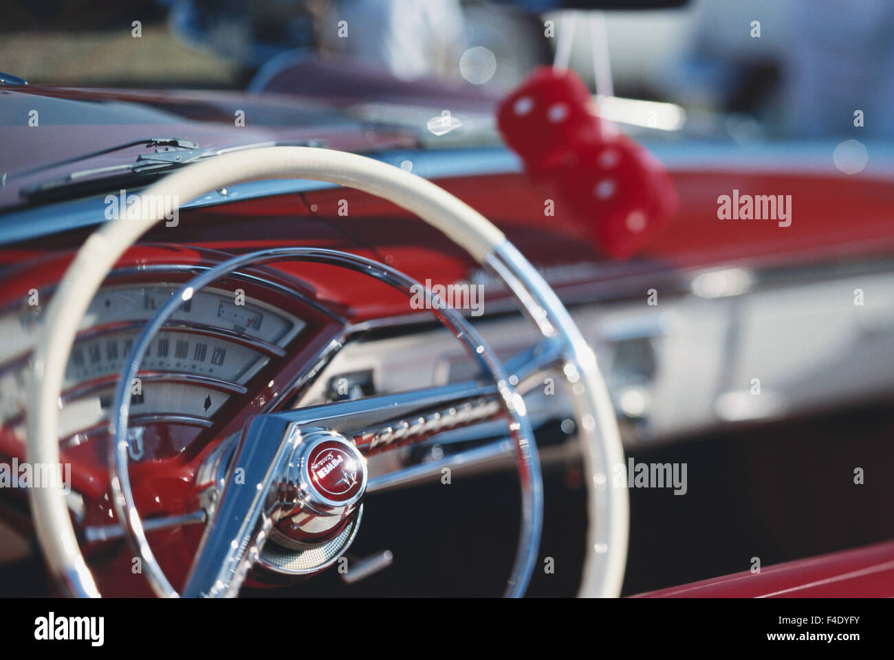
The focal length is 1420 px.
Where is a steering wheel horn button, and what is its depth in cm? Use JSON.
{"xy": [319, 487], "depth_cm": 100.8}
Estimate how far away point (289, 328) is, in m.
1.134
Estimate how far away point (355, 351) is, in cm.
123.6
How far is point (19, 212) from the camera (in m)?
1.087
